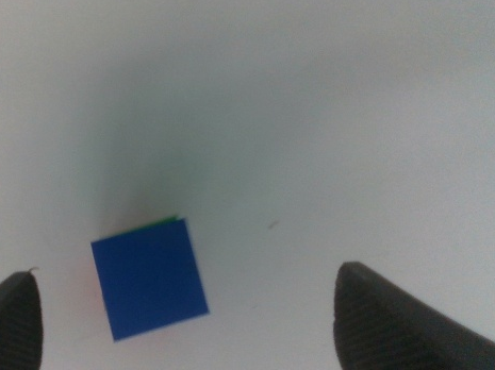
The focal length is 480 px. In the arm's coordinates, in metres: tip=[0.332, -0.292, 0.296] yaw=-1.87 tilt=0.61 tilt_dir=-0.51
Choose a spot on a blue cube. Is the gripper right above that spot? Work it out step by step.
Blue cube: at (149, 280)
Going straight down, the gripper lands at: (150, 290)
Offset right in the picture ≈ -0.001 m
Offset up in the picture ≈ 0.005 m
Picture right, in the arm's axes = (cos(yaw), sin(yaw)) = (cos(-1.87), sin(-1.87)) = (-0.295, -0.956)
Picture up, in the arm's axes = (-sin(yaw), cos(yaw)) = (0.956, -0.295)
Move = offset right * picture right + offset up * picture up = -0.001 * (-0.295, -0.956) + 0.005 * (0.956, -0.295) = (0.005, -0.001) m
Goal = tip + move = (0.332, -0.292) + (0.005, -0.001) = (0.337, -0.293) m
Length of the move = sqrt(0.005^2 + (-0.001)^2) = 0.005 m
Lined up (within 0.02 m)? 0.005 < 0.02, so yes
